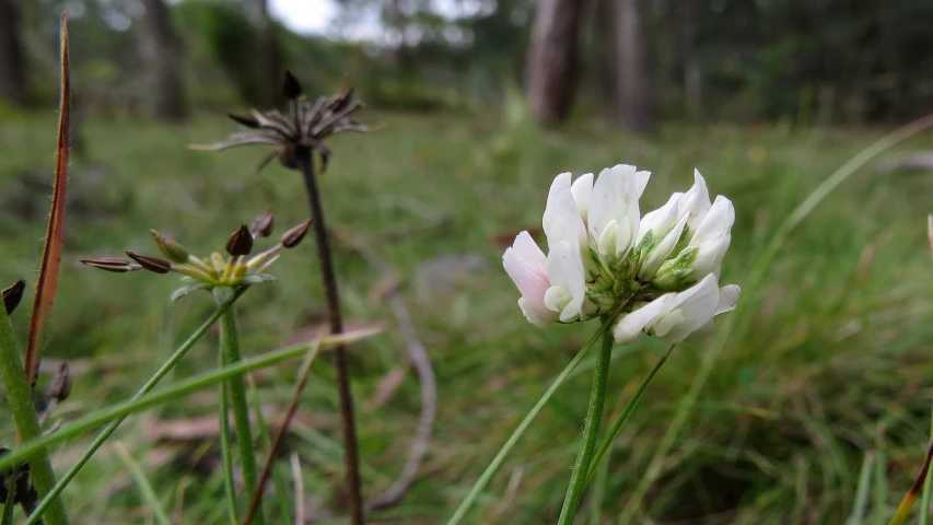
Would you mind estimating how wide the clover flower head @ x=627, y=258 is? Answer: ~0.8 inches.
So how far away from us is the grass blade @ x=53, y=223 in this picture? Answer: ~3.0 inches.
